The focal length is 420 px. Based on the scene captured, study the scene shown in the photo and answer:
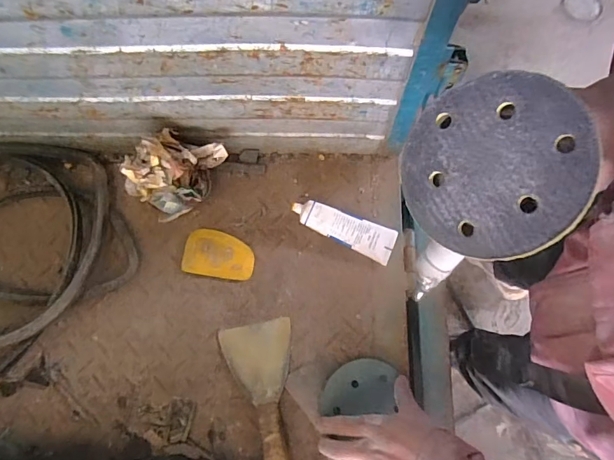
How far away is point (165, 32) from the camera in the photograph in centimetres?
41.5

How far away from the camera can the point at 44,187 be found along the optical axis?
2.078ft

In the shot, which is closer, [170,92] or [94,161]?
[170,92]

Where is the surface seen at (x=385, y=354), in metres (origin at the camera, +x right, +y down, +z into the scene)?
(0.103, 0.165, 0.559)

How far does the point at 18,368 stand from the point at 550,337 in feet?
2.16

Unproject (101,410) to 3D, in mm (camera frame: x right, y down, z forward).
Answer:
(-268, 235, 547)

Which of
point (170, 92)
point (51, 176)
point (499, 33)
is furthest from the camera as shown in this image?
point (499, 33)

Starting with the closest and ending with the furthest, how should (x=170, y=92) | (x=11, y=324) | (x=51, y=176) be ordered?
1. (x=170, y=92)
2. (x=11, y=324)
3. (x=51, y=176)

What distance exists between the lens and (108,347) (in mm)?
571

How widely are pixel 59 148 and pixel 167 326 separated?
32.0cm

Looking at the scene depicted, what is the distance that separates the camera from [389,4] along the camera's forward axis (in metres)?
0.37

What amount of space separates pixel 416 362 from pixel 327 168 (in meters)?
0.31

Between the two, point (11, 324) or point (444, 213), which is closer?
point (444, 213)

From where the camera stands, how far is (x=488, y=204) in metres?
0.27

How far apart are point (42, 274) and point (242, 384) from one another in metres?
0.33

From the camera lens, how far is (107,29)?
41.0cm

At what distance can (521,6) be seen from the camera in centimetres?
161.5

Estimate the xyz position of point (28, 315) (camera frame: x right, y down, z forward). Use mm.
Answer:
(-386, 119, 580)

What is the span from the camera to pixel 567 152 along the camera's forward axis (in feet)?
0.80

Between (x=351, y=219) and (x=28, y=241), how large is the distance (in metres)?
0.47

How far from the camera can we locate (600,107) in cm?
29.7

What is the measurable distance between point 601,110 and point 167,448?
1.894 ft

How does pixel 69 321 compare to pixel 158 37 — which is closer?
pixel 158 37
